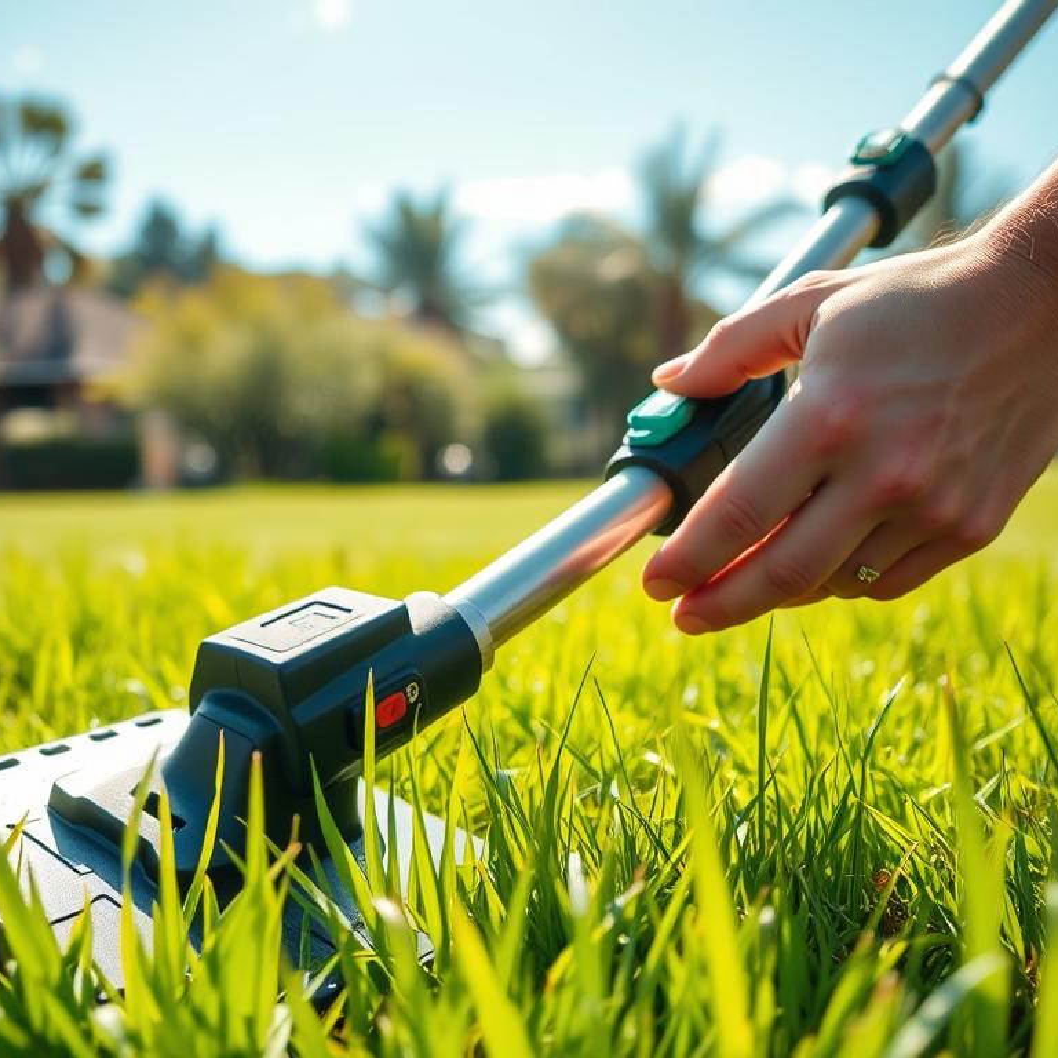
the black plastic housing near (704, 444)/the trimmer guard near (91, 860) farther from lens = The black plastic housing
